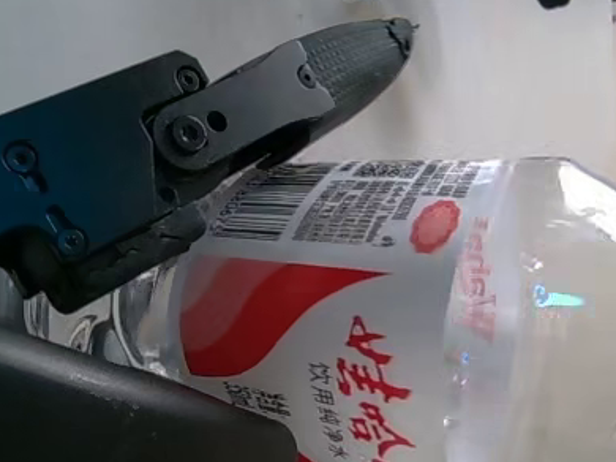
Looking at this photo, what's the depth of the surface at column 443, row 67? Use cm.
32.7
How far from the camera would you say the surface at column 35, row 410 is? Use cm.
5.5
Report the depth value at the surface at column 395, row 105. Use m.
0.286
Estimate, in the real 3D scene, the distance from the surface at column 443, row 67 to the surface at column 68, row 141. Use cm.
27.9
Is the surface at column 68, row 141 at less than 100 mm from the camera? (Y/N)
Y.
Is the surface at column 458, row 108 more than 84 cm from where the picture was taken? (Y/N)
N.
